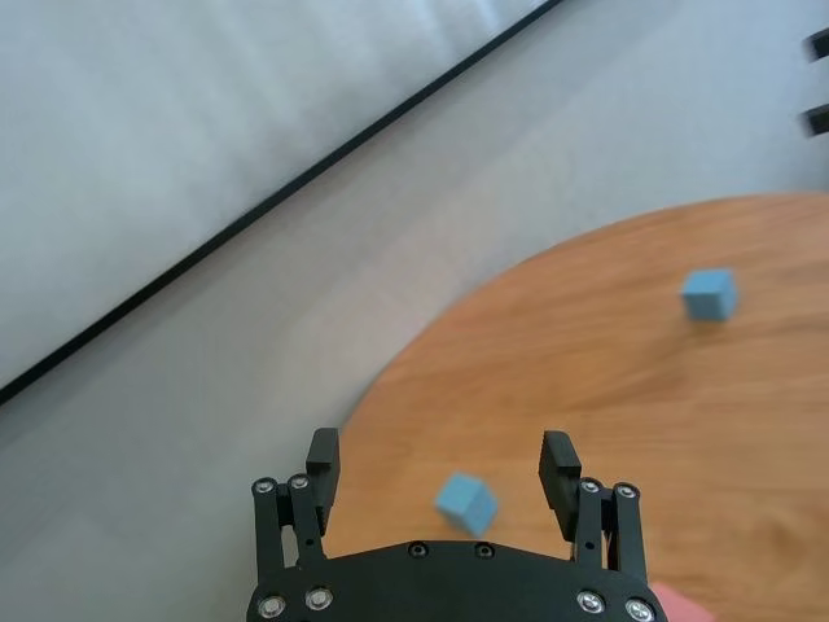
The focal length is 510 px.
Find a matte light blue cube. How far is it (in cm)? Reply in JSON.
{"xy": [464, 499], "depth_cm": 36.5}
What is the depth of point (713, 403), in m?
0.358
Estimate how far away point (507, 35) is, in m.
0.656
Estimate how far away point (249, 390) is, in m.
0.555
